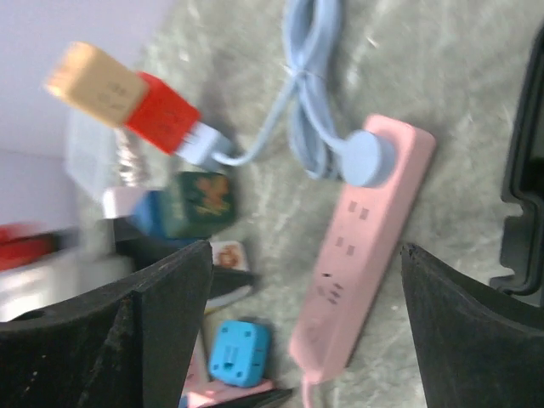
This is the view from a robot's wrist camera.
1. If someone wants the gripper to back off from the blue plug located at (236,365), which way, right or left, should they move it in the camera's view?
Right.
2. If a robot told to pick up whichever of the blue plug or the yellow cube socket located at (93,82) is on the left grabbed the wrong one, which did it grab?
The blue plug.
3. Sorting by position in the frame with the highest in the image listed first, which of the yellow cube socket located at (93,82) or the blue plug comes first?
The yellow cube socket.
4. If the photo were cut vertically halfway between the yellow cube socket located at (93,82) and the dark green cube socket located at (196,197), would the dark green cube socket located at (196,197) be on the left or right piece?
Right.
